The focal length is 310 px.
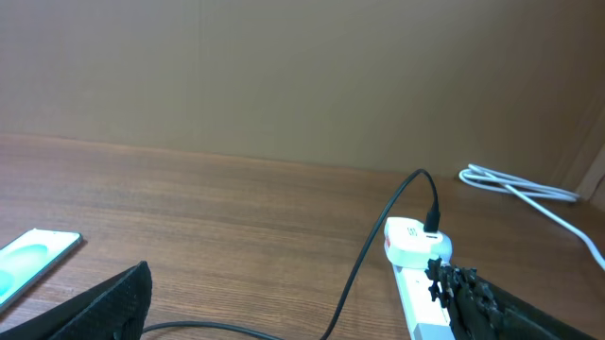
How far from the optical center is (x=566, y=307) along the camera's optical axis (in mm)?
337

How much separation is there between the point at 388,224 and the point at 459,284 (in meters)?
0.322

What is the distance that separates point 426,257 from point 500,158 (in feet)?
1.285

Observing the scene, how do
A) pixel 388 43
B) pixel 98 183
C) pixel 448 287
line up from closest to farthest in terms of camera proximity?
pixel 448 287
pixel 98 183
pixel 388 43

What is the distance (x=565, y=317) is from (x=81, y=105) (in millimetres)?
835

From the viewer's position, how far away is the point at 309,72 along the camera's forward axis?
1.832 feet

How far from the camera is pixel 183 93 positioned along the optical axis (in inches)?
23.30

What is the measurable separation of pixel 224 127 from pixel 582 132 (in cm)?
67.9

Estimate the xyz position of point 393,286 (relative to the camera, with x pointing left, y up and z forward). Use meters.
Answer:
(-0.106, -0.133, 0.345)

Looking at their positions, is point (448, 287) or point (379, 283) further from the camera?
point (379, 283)

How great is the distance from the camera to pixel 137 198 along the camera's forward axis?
46.2 cm

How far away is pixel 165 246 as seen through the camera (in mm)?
373

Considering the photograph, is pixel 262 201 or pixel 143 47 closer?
pixel 262 201

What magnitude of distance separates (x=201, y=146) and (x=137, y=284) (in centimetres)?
57.8

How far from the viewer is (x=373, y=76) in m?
0.552

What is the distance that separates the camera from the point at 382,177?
600 millimetres

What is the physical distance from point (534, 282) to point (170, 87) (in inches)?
25.55

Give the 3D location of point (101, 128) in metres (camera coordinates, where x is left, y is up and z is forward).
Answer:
(0.414, 0.085, 0.636)

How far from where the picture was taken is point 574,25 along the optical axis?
0.493m

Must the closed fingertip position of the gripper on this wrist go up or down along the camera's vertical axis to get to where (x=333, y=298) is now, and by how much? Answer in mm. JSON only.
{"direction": "down", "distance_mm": 102}

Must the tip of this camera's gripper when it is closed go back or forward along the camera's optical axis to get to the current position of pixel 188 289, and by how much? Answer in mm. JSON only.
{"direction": "forward", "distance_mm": 223}

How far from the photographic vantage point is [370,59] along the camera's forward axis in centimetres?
54.0

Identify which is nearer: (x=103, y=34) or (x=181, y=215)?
(x=181, y=215)

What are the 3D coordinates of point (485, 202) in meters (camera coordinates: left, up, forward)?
(-0.329, -0.059, 0.540)

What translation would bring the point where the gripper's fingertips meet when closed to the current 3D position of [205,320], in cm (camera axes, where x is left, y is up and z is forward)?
(8.8, -10.8, 19.3)

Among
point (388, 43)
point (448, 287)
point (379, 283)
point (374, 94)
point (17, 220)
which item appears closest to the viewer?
point (448, 287)

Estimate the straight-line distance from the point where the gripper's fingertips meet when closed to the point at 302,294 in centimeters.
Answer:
25.0
